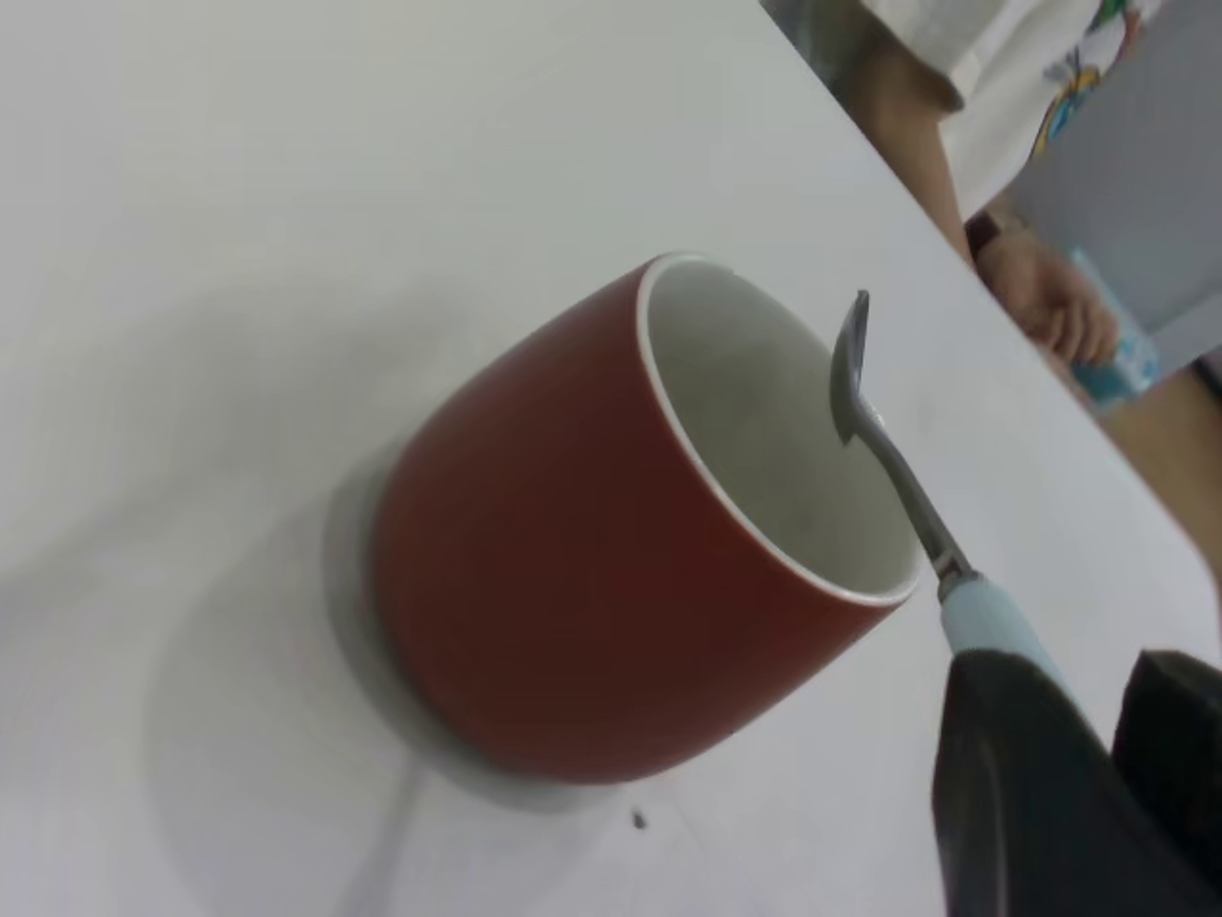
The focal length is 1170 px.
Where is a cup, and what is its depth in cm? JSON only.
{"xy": [611, 554], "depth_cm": 20.8}
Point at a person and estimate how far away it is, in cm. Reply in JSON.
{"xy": [993, 115], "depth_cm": 110.1}
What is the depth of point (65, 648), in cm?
20.1
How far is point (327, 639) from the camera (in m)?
0.239
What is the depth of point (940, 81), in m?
0.981
